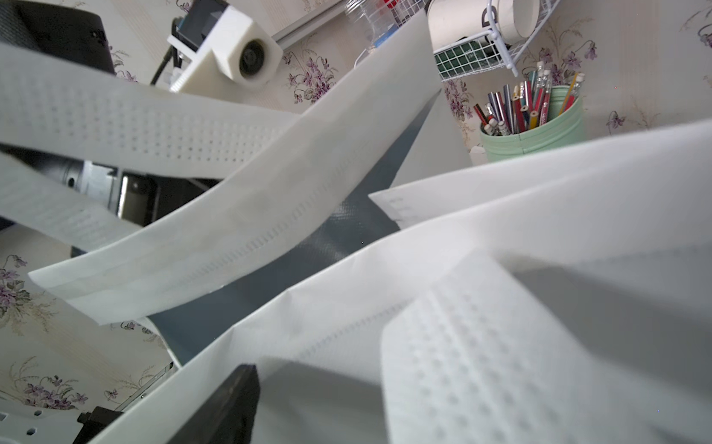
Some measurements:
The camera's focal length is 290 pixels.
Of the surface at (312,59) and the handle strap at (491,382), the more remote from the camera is the surface at (312,59).
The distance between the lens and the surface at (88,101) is 9.3 centimeters.
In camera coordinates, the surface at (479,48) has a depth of 33.4 centimeters.
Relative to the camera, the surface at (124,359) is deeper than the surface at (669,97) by 20.9 centimeters.
